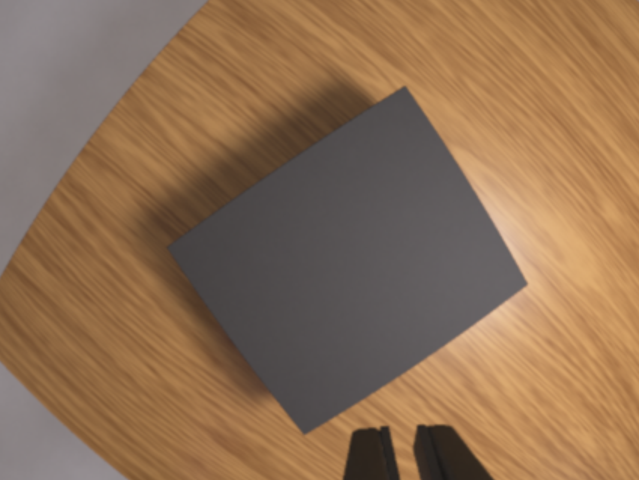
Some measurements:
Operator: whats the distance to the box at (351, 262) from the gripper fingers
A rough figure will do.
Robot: 234 mm
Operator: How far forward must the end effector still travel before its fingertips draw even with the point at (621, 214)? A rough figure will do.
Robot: 321 mm
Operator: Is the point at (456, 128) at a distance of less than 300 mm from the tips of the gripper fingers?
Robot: no
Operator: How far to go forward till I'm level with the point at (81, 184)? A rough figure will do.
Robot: 329 mm
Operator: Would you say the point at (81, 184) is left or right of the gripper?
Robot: left
